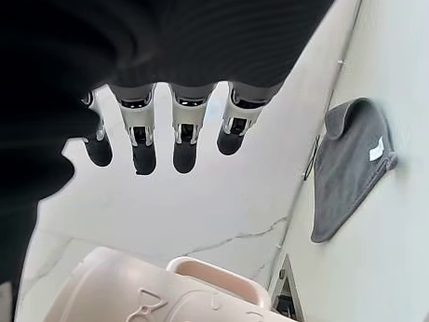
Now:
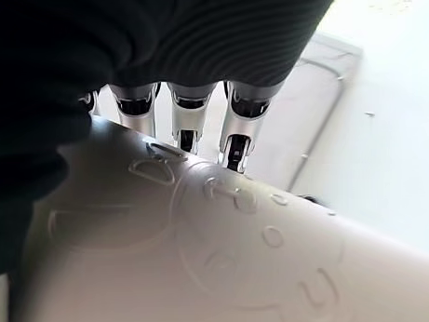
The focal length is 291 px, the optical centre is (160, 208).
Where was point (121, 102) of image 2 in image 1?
on the gripper
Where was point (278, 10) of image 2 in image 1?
on the gripper
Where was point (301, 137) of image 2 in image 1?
[339, 45]
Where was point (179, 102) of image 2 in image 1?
on the gripper
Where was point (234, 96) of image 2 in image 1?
on the gripper
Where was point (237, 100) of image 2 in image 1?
on the gripper
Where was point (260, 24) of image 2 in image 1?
on the gripper
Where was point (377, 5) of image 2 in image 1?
out of view
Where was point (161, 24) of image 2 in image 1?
on the gripper
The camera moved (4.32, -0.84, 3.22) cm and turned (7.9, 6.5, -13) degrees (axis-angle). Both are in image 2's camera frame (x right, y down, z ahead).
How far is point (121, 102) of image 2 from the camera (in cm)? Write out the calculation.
Match in image 1: it moves with the camera, so can't triangulate
Estimated depth ≈ 13.7 cm
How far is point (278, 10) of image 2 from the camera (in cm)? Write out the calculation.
Match in image 1: it moves with the camera, so can't triangulate
Estimated depth ≈ 6.1 cm
